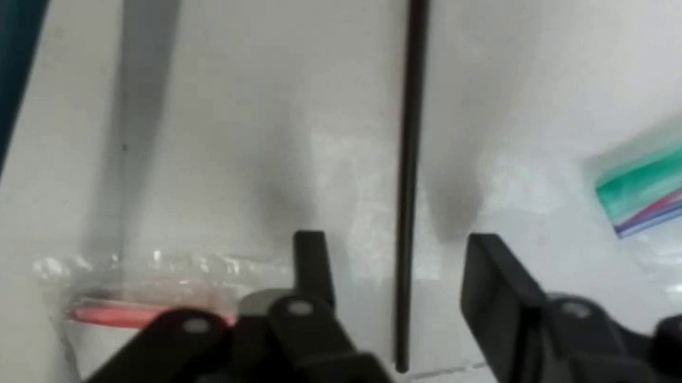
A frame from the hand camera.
deeper object, pixel x=523, y=203 vs pixel x=471, y=35: pixel x=523, y=203
camera range to pixel x=453, y=41: 14.4 centimeters
depth reading for pixel x=41, y=156: 14.8 centimeters
